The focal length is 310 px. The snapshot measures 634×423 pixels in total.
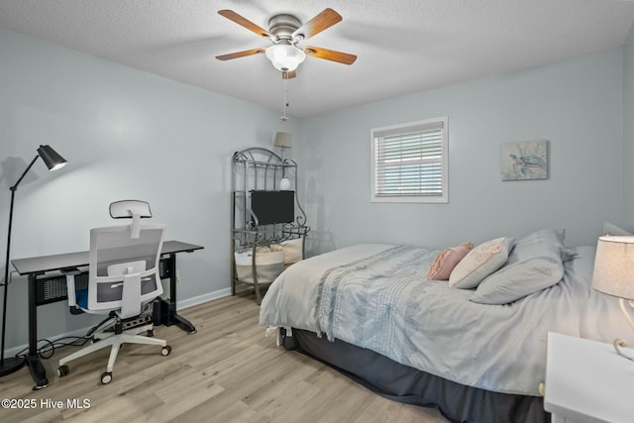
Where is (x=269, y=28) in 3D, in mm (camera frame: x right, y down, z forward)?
(-336, -1307, 2215)

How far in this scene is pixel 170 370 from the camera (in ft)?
7.23

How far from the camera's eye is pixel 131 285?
85.0 inches

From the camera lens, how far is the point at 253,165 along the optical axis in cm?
411

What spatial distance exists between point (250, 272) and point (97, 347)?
5.41ft

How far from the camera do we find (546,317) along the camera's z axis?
57.8 inches

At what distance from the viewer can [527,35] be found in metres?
2.36

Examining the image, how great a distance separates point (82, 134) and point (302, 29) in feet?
7.11

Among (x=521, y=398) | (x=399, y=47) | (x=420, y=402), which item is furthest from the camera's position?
(x=399, y=47)

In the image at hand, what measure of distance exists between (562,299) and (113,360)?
271 centimetres

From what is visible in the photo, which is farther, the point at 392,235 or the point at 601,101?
the point at 392,235

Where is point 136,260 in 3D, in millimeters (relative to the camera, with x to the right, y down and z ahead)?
(-1313, 353, 2256)

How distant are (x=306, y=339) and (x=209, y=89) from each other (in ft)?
9.58

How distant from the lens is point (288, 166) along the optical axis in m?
4.50

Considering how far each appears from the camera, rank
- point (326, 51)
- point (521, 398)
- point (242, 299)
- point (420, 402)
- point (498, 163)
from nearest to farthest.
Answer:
point (521, 398), point (420, 402), point (326, 51), point (498, 163), point (242, 299)

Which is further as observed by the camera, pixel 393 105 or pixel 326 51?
pixel 393 105

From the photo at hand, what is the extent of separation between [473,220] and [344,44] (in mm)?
2197

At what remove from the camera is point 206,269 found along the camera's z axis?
3.67m

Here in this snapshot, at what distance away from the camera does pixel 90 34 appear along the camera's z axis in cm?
238

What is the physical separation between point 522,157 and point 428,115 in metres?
1.08

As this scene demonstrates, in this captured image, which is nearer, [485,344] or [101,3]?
[485,344]

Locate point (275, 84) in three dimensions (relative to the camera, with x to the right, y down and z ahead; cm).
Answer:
(-45, -139, 340)

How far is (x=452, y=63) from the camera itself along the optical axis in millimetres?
2875
